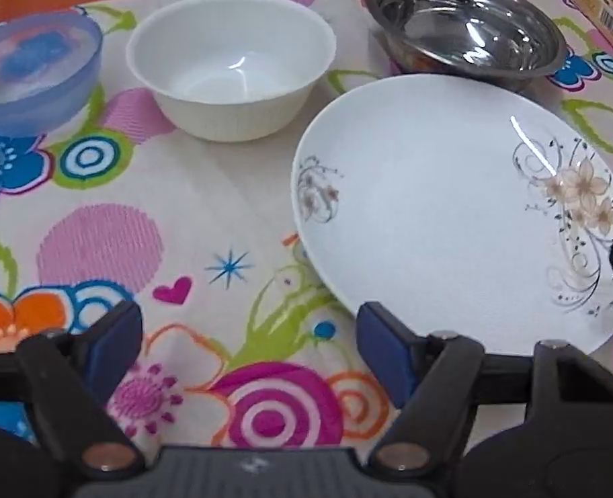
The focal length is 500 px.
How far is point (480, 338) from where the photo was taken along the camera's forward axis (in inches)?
8.32

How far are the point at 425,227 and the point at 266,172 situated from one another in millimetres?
87

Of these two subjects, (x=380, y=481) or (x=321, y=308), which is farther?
(x=321, y=308)

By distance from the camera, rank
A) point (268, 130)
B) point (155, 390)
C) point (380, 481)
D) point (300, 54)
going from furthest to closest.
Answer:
point (300, 54), point (268, 130), point (155, 390), point (380, 481)

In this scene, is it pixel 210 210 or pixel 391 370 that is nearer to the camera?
pixel 391 370

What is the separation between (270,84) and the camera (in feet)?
0.98

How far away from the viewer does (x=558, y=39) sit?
11.43 inches

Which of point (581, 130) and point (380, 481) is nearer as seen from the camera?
point (380, 481)

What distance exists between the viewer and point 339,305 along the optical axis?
21.8 centimetres

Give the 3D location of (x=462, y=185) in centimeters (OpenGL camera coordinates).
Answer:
(8.6, 3.3, -26.5)

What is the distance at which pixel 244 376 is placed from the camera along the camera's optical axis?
0.643ft

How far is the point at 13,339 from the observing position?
19.1 centimetres

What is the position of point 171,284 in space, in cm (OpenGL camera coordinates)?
(-6.0, -1.7, -21.7)

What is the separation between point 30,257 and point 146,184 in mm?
72

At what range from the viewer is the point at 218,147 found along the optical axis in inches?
10.54

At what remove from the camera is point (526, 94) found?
0.32 m

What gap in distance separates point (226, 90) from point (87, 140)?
0.09 meters

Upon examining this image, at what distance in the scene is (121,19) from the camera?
0.34 metres

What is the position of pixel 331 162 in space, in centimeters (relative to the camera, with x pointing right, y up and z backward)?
(1.3, 4.2, -24.3)

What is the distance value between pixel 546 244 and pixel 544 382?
0.591 ft

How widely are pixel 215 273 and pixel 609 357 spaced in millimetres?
195

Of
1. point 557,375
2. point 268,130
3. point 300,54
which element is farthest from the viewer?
point 300,54

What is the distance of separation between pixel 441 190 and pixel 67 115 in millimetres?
214
